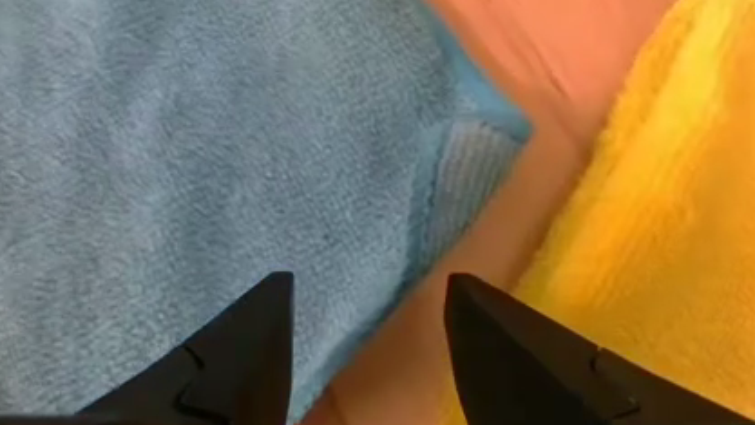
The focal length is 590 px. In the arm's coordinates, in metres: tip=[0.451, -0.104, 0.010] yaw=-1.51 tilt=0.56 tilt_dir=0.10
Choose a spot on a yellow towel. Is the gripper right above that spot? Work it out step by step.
Yellow towel: pixel (739, 196)
Spot straight below the gripper: (375, 306)
Gap right in the image ≈ 0.073 m
Gap up in the image ≈ 0.022 m
Image right, in the arm's axes = (cos(yaw), sin(yaw)) = (cos(-1.51), sin(-1.51)) = (0.061, -0.998)
Image up, in the arm's axes = (-sin(yaw), cos(yaw)) = (0.998, 0.061)
Move = gap right × image right + gap up × image up = 0.073 × (0.061, -0.998) + 0.022 × (0.998, 0.061) = (0.026, -0.072) m
Target = tip + move = (0.451, -0.104) + (0.026, -0.072) = (0.477, -0.176) m
Length of the move = √(0.026² + (-0.072)²) = 0.077 m
Lined up (within 0.02 m)? 0.077 ≥ 0.02, so no
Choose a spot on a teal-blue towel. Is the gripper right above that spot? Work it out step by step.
Teal-blue towel: pixel (71, 141)
Spot straight below the gripper: (375, 306)
Gap right in the image ≈ -0.069 m
Gap up in the image ≈ 0.037 m
Image right, in the arm's axes = (cos(yaw), sin(yaw)) = (cos(-1.51), sin(-1.51)) = (0.061, -0.998)
Image up, in the arm's axes = (-sin(yaw), cos(yaw)) = (0.998, 0.061)
Move = gap right × image right + gap up × image up = -0.069 × (0.061, -0.998) + 0.037 × (0.998, 0.061) = (0.033, 0.071) m
Target = tip + move = (0.451, -0.104) + (0.033, 0.071) = (0.484, -0.033) m
Length of the move = √(0.033² + 0.071²) = 0.078 m
Lined up (within 0.02 m)? 0.078 ≥ 0.02, so no
